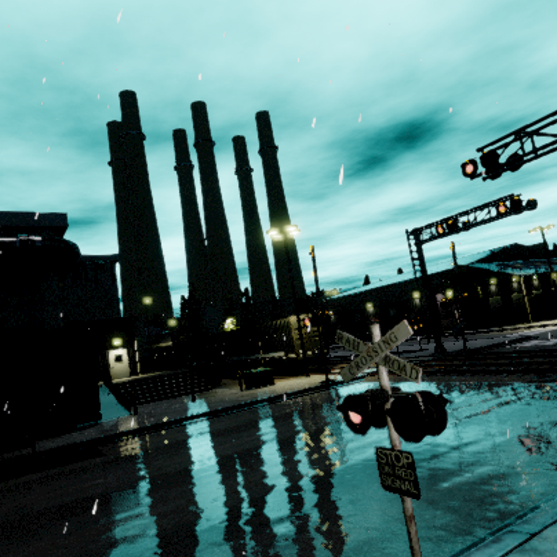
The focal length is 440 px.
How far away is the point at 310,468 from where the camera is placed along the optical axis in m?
10.3

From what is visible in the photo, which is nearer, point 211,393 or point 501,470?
point 501,470

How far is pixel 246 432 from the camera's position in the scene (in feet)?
50.5

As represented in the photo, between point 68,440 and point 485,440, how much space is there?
15.5 metres

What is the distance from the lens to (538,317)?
57.3 m

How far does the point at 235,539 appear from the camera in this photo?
23.0ft

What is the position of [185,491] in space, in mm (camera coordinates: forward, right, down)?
(9782, -2150, 4900)

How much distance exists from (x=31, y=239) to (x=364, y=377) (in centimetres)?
1871

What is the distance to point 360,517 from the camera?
7.26m

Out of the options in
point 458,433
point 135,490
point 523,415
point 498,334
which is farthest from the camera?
point 498,334

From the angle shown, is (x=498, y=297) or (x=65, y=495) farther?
(x=498, y=297)

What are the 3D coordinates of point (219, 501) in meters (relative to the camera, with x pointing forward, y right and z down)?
(8.88, -1.24, 4.63)

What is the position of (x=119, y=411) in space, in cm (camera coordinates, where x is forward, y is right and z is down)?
(2355, -884, 745)

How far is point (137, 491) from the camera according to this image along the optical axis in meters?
10.3

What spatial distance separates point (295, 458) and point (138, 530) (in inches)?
177

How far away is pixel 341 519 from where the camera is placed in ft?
24.0

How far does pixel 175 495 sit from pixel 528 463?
726 cm

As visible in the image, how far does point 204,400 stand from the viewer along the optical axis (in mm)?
24293

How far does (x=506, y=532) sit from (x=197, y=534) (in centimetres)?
477

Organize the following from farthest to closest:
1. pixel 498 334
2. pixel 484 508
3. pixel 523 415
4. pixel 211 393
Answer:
1. pixel 498 334
2. pixel 211 393
3. pixel 523 415
4. pixel 484 508

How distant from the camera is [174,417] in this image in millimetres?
19694

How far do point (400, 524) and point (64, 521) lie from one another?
22.4 ft
